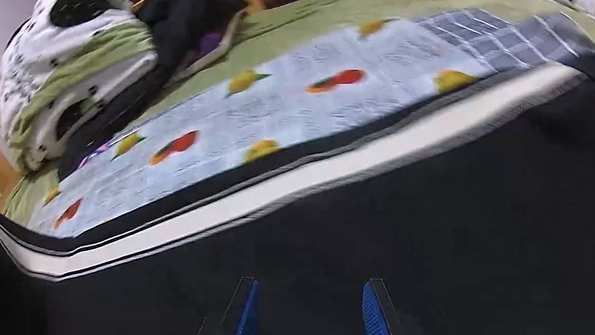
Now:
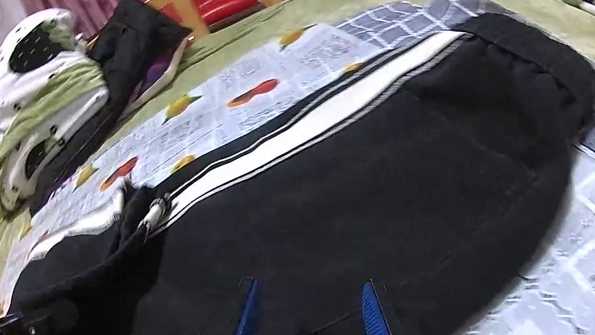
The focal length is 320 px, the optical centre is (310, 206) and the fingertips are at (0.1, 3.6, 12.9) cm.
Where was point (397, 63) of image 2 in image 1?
[512, 86]
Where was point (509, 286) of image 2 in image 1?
out of view
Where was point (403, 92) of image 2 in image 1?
[521, 119]
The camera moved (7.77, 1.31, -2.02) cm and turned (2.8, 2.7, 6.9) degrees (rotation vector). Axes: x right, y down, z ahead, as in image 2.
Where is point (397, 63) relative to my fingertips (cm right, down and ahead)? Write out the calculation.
Same point in image 1: (512, 86)
Lens distortion: too large to triangulate
Depth ~ 26.1 cm
Right of the camera ~ 7.8 cm
Down from the camera ~ -13.0 cm
From the fingertips = (right, down, depth) - fingertips = (7.8, -13.0, 26.1) - (0.1, 3.6, 12.9) = (7.7, -16.6, 13.2) cm
Between the fingers? no
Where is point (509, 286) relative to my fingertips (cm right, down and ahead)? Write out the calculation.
Same point in image 1: out of view, so can't triangulate
Depth ~ 13.3 cm
Right of the camera ~ 9.9 cm
Down from the camera ~ 4.0 cm
From the fingertips = (right, down, depth) - fingertips = (9.9, 4.0, 13.3) - (0.1, 3.6, 12.9) = (9.8, 0.4, 0.4) cm
Between the fingers? no
